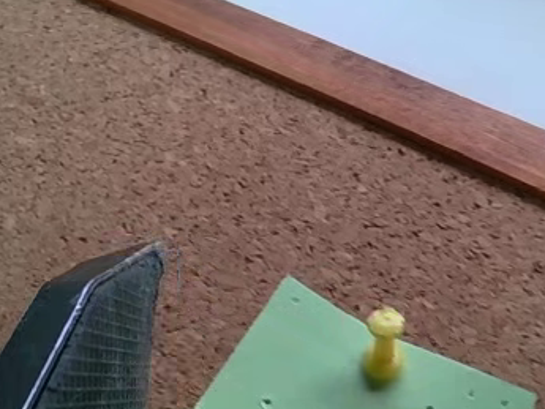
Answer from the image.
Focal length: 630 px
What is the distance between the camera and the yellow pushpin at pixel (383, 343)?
10.6 cm
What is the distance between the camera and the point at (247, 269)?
12.5 cm
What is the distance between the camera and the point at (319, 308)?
11.8 cm
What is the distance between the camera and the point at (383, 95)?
15.0 cm
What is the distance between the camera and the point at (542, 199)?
13.2 cm
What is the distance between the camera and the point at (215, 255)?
12.7 cm
